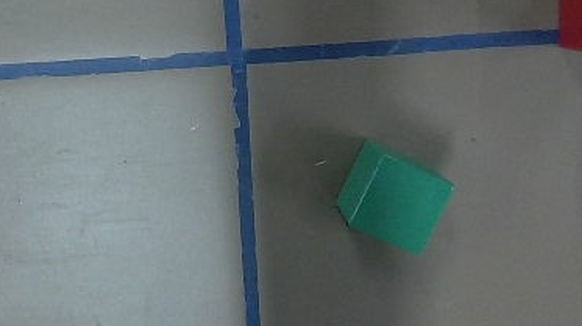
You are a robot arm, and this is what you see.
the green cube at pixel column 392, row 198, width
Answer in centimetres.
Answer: I'd put it at 6.0 cm.
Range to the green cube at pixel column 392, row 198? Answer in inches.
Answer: 17.2 in, roughly.
